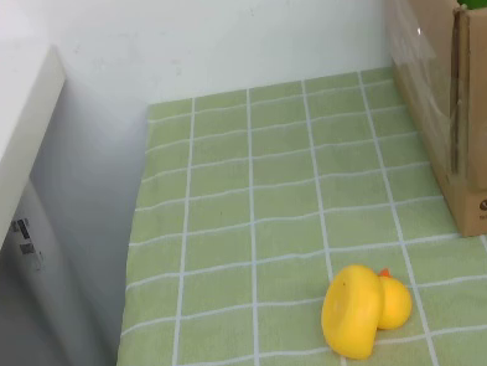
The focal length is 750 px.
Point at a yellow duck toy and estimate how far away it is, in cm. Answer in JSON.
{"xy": [364, 300], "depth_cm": 40.0}
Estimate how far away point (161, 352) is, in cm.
43.5
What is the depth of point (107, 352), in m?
0.729
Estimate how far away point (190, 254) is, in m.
0.499
